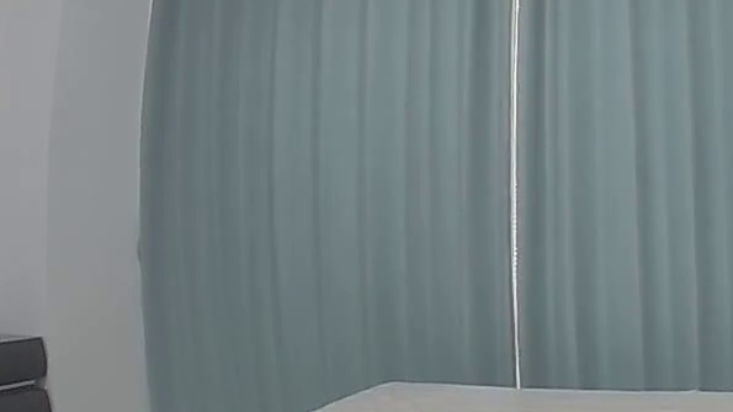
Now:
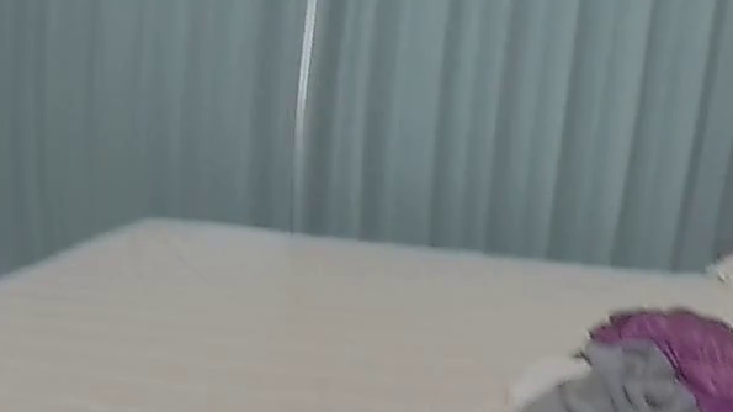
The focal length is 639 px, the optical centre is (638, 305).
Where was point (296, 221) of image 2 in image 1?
[520, 376]
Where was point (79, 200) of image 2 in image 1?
[318, 371]
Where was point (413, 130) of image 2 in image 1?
[619, 283]
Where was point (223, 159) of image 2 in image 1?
[448, 327]
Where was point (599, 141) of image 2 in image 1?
out of view
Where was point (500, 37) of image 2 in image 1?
[688, 188]
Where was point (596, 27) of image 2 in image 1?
out of view
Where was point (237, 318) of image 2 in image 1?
out of view
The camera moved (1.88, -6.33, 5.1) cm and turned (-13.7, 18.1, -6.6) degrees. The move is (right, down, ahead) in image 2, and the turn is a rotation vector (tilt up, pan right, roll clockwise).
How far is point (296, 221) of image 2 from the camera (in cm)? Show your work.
Same point in image 1: (520, 376)
Lens distortion: too large to triangulate
Estimated depth ≈ 178.6 cm
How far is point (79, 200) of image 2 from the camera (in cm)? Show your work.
Same point in image 1: (318, 371)
Lens distortion: too large to triangulate
Estimated depth ≈ 162.5 cm
